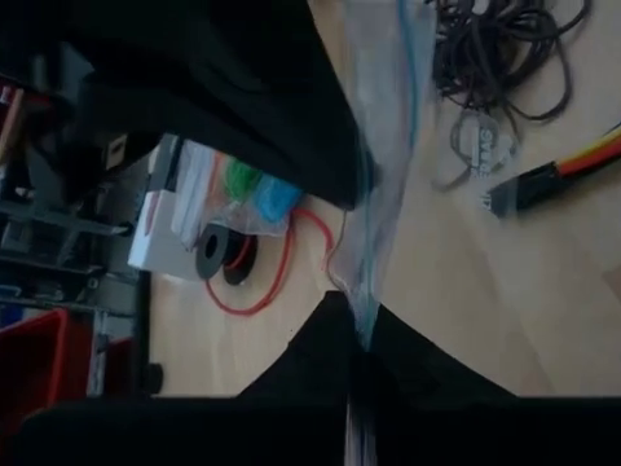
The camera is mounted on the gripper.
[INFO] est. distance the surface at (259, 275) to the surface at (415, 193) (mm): 186
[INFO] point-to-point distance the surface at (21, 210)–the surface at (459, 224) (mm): 3633
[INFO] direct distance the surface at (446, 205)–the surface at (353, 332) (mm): 192
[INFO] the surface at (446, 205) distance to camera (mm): 258
